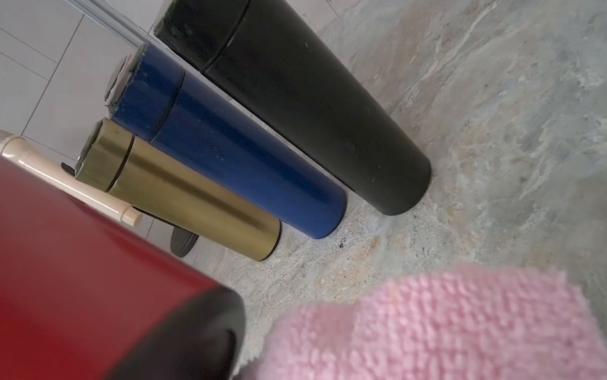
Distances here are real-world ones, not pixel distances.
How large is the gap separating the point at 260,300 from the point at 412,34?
36.1 centimetres

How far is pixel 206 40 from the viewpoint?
220 mm

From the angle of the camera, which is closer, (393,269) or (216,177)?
(393,269)

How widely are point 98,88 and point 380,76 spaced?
2.143 feet

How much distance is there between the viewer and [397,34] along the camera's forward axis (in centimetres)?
47.0

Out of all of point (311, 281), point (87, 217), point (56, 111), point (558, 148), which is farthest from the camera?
point (56, 111)

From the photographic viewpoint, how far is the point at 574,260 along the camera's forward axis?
19.5cm

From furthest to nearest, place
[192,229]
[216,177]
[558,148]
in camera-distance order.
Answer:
1. [192,229]
2. [216,177]
3. [558,148]

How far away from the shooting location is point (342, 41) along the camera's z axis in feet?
1.92

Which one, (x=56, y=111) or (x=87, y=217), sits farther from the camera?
(x=56, y=111)

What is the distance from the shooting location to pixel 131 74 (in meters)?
0.28

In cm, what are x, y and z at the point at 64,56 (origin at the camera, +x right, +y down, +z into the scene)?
(-47.3, -23.9, 80.5)

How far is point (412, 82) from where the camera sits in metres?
0.40

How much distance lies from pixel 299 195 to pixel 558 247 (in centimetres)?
23.0

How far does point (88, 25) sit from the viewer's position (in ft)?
2.76

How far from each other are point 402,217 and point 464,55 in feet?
0.54

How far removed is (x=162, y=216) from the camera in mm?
414

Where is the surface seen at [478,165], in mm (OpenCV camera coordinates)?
(147, -18, 283)

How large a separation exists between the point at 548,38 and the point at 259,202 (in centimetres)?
28.6

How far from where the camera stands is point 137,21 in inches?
32.24

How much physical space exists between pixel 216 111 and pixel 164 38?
8.5cm

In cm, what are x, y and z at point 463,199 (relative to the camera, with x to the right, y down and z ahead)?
(13.4, 0.9, 27.9)

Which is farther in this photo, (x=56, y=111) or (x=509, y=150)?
(x=56, y=111)
